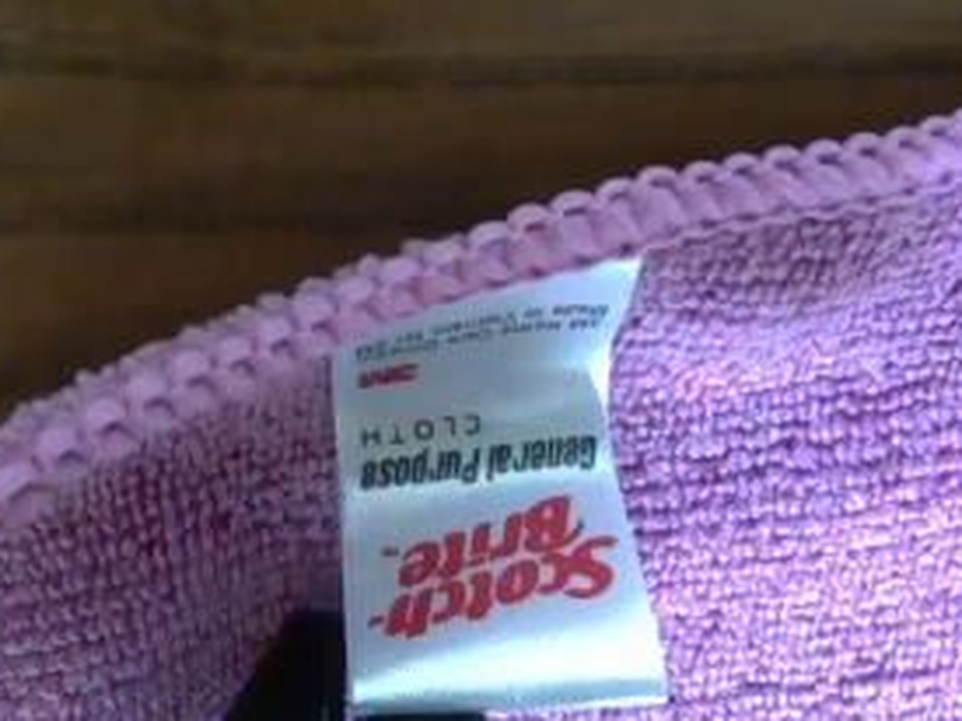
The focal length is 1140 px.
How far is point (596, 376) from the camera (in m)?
0.084
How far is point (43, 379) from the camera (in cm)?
8.6
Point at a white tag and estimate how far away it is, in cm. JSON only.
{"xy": [498, 600], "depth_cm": 8.0}
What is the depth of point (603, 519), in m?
0.083
